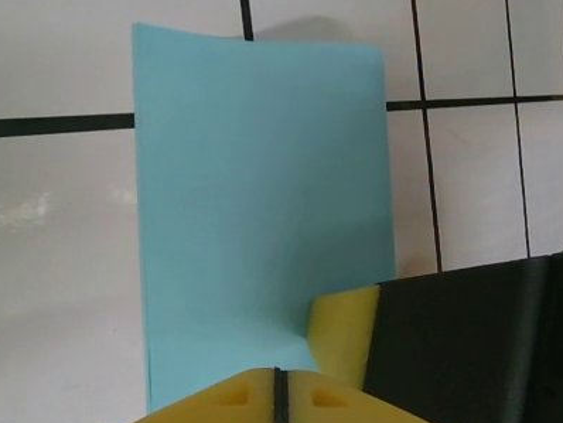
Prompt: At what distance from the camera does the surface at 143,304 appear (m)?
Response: about 0.144m

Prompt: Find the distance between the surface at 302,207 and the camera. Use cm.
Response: about 18.7cm

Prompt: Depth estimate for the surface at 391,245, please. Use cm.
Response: about 22.4cm

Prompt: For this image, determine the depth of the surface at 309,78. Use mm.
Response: about 190mm

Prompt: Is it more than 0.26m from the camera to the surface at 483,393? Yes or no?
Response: no

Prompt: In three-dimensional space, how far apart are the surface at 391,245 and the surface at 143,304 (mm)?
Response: about 113mm

